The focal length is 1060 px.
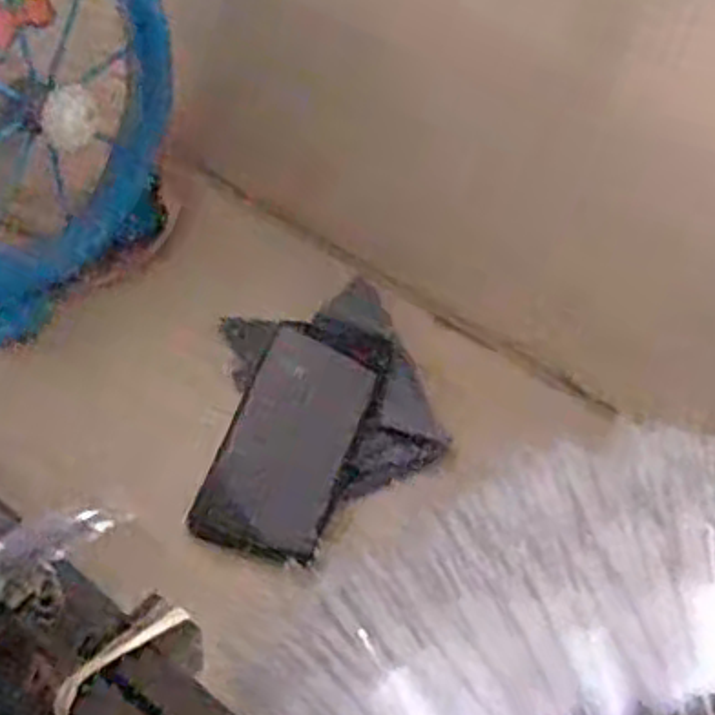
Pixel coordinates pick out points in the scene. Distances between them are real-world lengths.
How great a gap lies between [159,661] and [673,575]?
0.190m

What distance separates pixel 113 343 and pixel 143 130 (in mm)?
149

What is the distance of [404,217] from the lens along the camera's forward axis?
28.88 inches

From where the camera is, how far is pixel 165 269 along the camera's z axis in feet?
2.430

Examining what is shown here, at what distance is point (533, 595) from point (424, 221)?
0.358 metres

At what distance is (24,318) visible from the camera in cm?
69.0

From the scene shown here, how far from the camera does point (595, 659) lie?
1.325 ft

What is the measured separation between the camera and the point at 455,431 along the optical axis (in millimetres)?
635

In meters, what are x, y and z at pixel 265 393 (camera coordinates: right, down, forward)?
(-0.058, 0.023, 0.662)

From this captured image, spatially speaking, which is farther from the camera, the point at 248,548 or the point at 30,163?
the point at 30,163

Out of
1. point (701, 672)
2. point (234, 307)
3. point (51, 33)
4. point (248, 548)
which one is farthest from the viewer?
point (234, 307)

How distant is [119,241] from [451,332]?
0.239 metres

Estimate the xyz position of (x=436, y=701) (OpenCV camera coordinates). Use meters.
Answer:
(0.030, 0.133, 0.413)

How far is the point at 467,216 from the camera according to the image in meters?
0.711

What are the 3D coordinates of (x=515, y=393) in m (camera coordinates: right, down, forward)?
(0.091, 0.022, 0.640)

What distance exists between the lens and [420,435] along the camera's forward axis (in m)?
0.633

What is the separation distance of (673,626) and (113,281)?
0.461 metres

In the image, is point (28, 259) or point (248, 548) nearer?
point (248, 548)

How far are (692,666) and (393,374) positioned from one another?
301 mm

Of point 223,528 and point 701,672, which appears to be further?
point 223,528

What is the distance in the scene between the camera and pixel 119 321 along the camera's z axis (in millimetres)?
712

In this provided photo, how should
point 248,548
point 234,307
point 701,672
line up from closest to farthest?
point 701,672 < point 248,548 < point 234,307

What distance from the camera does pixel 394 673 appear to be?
16.07 inches
